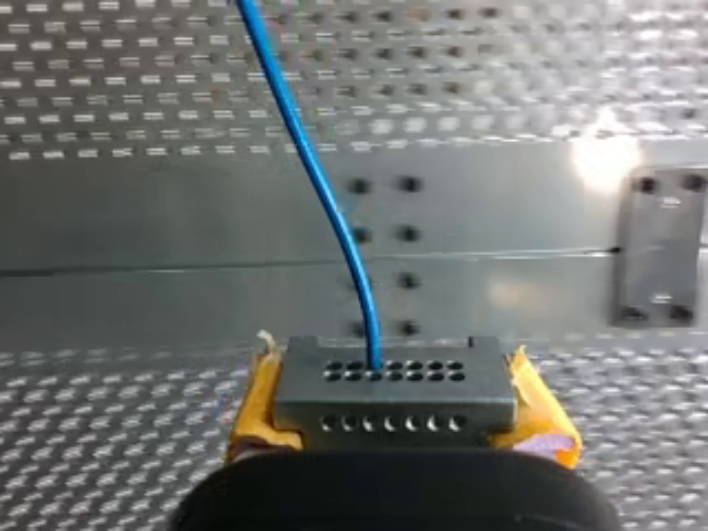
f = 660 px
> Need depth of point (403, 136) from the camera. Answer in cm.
39 cm
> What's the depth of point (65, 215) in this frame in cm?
41 cm
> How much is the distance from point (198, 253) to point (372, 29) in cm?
17 cm
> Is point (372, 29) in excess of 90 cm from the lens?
No
